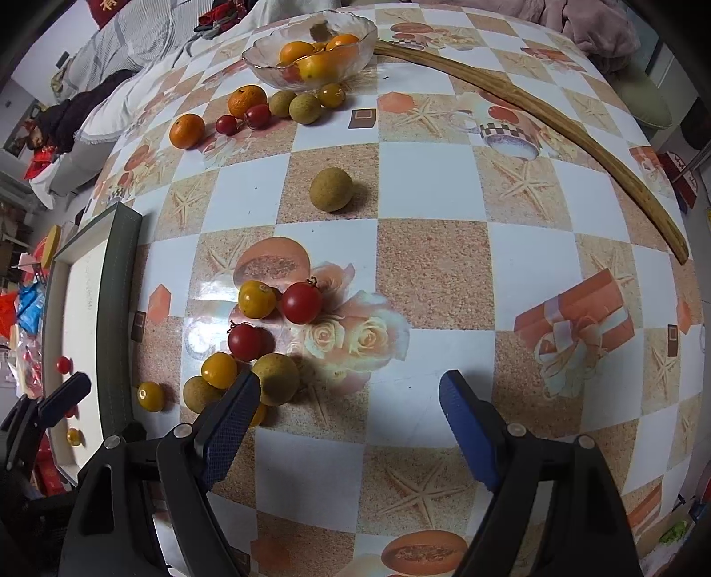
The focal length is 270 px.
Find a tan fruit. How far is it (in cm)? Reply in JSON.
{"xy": [332, 187], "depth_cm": 14.3}
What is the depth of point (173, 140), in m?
0.194
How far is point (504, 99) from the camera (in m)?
0.157
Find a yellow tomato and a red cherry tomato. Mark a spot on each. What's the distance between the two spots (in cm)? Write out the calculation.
Yellow tomato: at (255, 299), depth ≈ 14.2 cm
Red cherry tomato: at (302, 299), depth ≈ 13.7 cm
Difference in the image plane ≈ 2.7 cm
Depth difference = 14.2 − 13.7 = 0.5 cm
Total distance = √(difference in the image plane² + depth difference²) = √(2.7² + 0.5²) = 2.7 cm
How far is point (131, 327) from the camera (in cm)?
18.2
